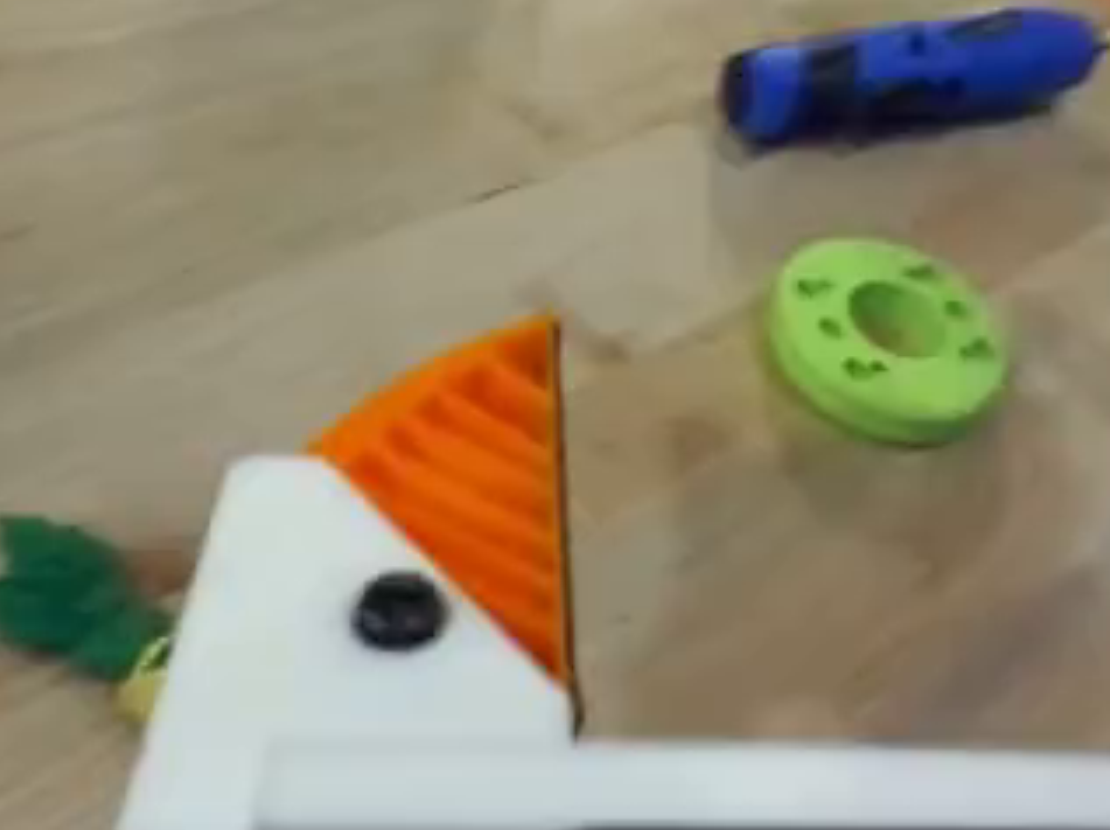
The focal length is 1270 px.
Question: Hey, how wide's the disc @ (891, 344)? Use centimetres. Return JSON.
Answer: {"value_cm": 9}

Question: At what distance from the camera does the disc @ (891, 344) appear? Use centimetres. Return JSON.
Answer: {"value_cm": 49}

